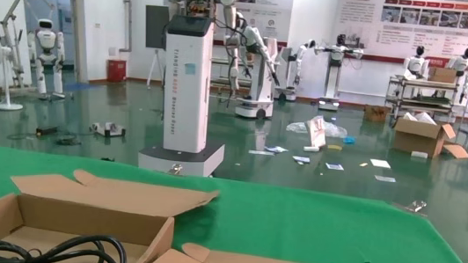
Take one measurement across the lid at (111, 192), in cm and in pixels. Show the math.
Actual span ≈ 30.8 cm
Edge pixels: (12, 177), (199, 206)
Apparent span = √((199 - 12)² + (206 - 177)²) = 189 px
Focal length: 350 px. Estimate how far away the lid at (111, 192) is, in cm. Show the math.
Depth = focal length × actual span / apparent span = 350 × 30.8 / 189 = 57.0 cm
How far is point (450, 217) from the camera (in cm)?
270.0
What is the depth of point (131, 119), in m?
4.79
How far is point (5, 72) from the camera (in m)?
4.83
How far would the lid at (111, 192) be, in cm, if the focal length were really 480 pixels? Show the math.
Depth = focal length × actual span / apparent span = 480 × 30.8 / 189 = 78.2 cm
